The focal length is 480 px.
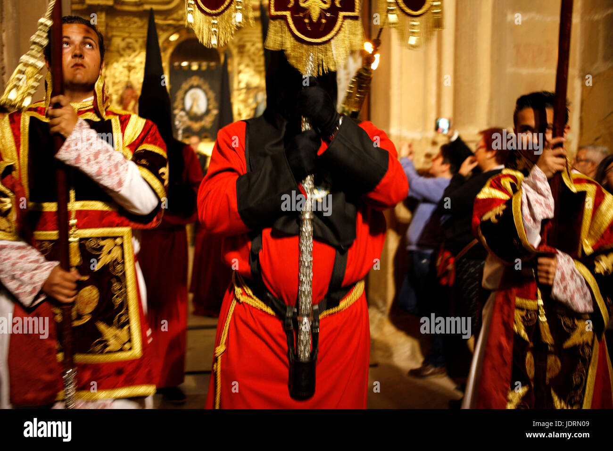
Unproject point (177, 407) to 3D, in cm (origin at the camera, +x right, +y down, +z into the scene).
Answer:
(-95, 134, 354)

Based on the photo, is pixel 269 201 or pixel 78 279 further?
pixel 78 279

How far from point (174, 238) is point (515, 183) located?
8.51ft

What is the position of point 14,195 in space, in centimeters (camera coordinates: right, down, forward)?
(-124, -13, 205)

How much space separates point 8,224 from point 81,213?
0.92ft

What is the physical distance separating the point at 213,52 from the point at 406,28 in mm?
7597

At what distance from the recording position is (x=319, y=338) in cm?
188

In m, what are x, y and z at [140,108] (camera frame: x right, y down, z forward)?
(-1.29, -0.91, 3.76)

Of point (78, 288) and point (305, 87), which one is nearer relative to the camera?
point (305, 87)

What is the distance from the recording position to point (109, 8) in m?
7.97

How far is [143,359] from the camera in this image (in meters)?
2.20

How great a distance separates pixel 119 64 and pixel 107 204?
6759 mm

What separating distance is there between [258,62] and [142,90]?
17.5 feet

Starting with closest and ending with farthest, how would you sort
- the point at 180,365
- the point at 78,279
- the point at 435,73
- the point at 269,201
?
the point at 269,201 < the point at 78,279 < the point at 180,365 < the point at 435,73

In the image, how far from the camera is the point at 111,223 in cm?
218

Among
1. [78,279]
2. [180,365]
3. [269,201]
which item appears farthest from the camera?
[180,365]

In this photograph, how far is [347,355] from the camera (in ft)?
6.31

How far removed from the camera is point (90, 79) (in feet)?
7.30

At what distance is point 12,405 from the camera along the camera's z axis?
204 cm

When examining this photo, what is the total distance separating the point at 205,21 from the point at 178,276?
7.69 feet

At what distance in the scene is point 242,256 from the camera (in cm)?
186

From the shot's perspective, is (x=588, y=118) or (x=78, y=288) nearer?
(x=78, y=288)

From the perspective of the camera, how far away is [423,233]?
13.9 ft
